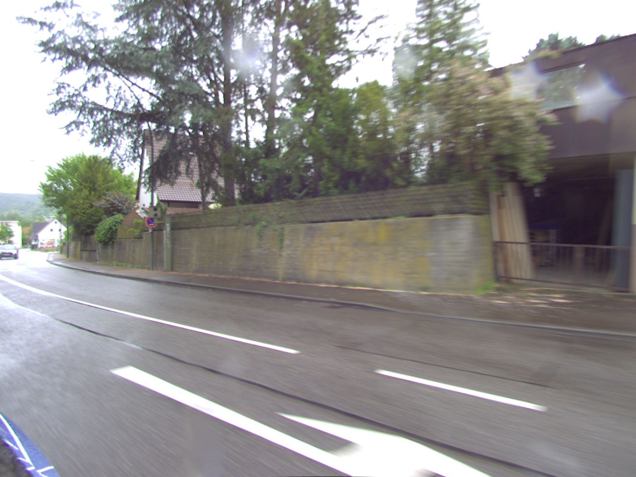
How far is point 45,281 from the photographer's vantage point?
16820 mm

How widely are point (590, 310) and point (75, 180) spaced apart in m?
37.0

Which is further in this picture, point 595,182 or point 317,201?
point 595,182

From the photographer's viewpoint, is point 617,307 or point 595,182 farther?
point 595,182

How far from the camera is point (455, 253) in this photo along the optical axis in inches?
394

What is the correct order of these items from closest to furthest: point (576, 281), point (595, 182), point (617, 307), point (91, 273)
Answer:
point (617, 307), point (576, 281), point (595, 182), point (91, 273)

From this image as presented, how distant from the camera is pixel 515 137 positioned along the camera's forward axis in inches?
328

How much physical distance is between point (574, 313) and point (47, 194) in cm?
4071

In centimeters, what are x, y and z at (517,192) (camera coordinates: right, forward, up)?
(589, 1155, 131)

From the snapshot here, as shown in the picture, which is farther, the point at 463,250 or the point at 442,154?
the point at 442,154

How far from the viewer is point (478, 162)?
10.8 metres

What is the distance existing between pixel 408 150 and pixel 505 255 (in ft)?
13.0

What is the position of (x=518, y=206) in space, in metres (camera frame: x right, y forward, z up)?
(5.71, 11.17, 0.90)

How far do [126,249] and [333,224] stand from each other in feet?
53.9

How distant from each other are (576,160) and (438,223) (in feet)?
13.6

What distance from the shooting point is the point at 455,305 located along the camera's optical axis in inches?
391

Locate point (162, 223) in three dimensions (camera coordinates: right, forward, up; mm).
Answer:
(-7440, 19173, 713)

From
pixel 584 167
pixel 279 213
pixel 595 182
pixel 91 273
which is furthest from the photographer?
pixel 91 273

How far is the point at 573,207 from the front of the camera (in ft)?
55.7

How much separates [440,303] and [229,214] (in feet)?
31.4

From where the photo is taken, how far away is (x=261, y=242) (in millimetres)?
14900

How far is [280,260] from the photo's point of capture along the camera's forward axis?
1415 centimetres

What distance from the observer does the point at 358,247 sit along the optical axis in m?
11.9
